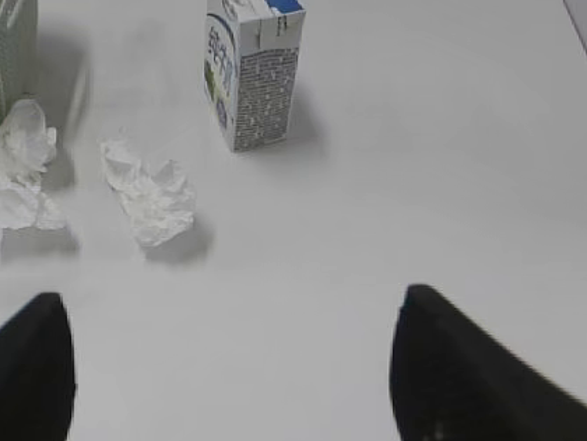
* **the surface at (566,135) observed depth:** 49.1cm
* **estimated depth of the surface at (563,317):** 40.3cm
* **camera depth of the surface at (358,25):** 53.9cm
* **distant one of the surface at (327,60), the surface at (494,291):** The surface at (327,60)
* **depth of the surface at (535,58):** 53.6cm
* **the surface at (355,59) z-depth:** 51.6cm
